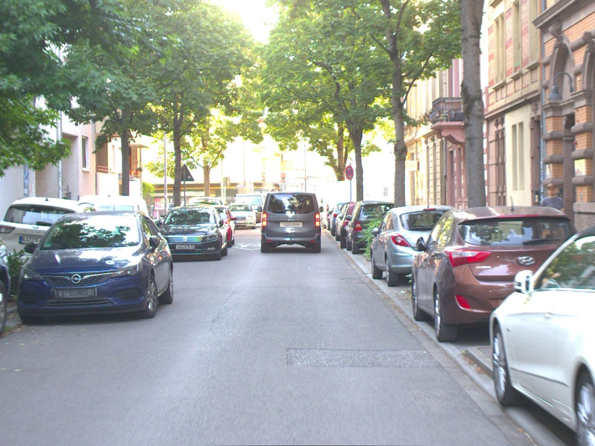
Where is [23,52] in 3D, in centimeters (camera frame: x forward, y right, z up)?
(1745, -374, 231)

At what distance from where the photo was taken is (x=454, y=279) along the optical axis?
13.5 m

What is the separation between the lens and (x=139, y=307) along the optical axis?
16712mm

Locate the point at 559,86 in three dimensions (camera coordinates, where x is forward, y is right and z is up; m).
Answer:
(31.77, 6.54, 3.40)

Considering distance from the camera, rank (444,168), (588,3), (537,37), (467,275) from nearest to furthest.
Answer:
1. (467,275)
2. (588,3)
3. (537,37)
4. (444,168)

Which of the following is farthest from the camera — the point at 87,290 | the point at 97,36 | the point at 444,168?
the point at 444,168

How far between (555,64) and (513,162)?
7721 mm

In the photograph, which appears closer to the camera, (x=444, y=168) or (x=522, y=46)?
(x=522, y=46)

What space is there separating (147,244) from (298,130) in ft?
173

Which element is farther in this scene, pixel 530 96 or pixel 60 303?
pixel 530 96

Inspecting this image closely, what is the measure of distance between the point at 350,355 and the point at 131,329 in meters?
4.01

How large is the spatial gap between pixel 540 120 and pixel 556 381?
91.5 ft

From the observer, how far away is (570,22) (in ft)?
99.2

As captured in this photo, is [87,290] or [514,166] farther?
[514,166]

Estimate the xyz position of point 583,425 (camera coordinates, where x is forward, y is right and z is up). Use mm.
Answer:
(6918, 1552, -1094)

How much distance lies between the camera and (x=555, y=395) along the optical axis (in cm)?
768

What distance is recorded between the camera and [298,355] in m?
12.9

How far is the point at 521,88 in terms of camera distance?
125 feet

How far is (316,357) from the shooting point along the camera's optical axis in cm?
1266

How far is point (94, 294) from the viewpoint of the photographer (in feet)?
54.0

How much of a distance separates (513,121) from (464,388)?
29.4m

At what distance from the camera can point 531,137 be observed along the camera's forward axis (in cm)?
3643

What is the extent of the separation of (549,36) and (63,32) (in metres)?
18.1
